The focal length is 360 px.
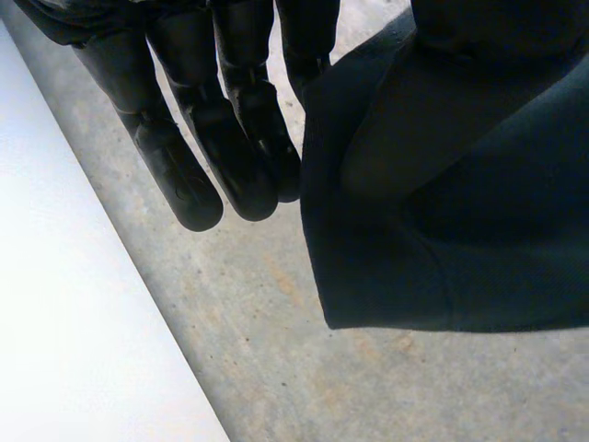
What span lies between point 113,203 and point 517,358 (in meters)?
0.741

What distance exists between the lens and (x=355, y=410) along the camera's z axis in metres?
0.536

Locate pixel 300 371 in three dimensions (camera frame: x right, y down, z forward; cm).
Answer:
(0.8, 23.3, 56.9)

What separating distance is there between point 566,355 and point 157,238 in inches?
26.45

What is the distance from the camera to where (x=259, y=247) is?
62.8 centimetres

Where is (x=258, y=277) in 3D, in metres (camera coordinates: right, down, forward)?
(-0.063, 0.091, 0.617)

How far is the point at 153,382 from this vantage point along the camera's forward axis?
0.521 metres

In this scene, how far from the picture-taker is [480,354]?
508 millimetres

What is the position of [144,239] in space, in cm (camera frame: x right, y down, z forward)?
(-28.9, 3.0, 68.8)

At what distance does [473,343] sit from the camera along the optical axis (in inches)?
20.19

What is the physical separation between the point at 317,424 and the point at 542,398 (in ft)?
1.029

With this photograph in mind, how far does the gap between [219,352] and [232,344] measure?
2.6cm

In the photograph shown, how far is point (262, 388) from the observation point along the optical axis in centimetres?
57.8

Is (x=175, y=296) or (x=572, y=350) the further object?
(x=175, y=296)

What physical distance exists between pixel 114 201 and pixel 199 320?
30.2cm

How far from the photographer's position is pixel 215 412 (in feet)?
1.927

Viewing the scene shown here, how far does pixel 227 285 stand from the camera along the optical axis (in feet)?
2.061

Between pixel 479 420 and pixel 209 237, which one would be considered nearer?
pixel 479 420

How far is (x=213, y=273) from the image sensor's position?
0.640 metres

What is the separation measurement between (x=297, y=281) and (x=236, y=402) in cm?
22.1

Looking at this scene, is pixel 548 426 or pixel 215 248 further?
pixel 215 248
